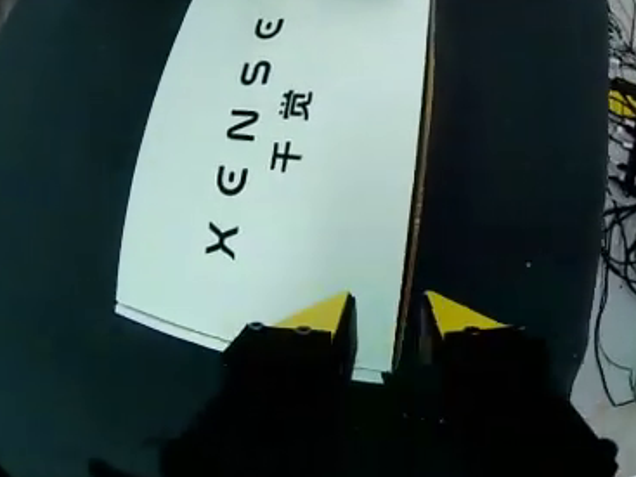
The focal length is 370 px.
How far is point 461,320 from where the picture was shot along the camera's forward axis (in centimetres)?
9.8

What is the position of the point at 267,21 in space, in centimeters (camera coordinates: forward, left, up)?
(16.2, 3.0, 10.8)

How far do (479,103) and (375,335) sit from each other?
0.436ft

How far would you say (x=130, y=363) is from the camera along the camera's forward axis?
0.700 feet

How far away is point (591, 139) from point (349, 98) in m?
0.14

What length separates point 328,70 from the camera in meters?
0.15

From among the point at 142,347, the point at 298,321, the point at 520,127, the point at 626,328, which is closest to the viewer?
the point at 298,321

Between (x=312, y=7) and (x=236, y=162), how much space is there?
0.09 metres

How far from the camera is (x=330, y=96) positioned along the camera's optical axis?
154mm

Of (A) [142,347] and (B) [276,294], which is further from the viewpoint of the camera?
(A) [142,347]

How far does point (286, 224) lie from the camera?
6.15 inches

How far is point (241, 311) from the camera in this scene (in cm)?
16.0

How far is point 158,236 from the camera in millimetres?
172

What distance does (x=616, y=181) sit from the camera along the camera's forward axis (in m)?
0.70

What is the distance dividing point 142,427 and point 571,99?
34.8 cm

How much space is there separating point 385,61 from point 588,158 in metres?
0.13

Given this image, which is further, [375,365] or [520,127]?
[520,127]

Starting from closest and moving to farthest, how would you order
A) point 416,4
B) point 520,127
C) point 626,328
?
point 416,4 → point 520,127 → point 626,328

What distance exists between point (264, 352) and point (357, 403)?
0.12m

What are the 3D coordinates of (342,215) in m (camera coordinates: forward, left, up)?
(0.151, -0.010, 0.009)

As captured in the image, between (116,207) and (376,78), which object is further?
(116,207)

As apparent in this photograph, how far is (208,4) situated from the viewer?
0.565 ft

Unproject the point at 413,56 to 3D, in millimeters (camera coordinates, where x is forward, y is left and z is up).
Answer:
(146, -42, 82)
